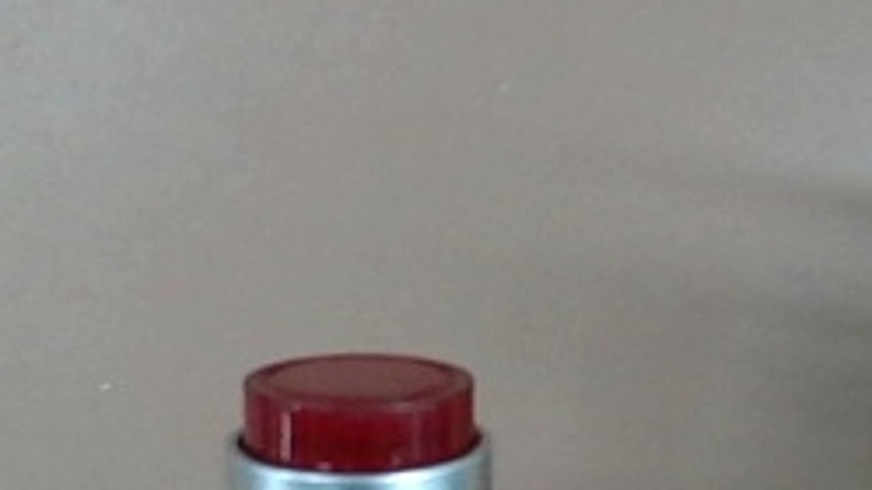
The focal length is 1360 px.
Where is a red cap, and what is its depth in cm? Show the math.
Position in the image: (351, 414)
Edges: (246, 413), (471, 413)
Apparent size = 471 - 246 = 225 px
True size ≈ 2.2 cm
Distance = focal length · true size / apparent size = 1360 · 2.2 / 225 = 13.3 cm
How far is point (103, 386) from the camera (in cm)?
40.6
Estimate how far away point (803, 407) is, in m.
0.417
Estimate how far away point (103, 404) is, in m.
0.406
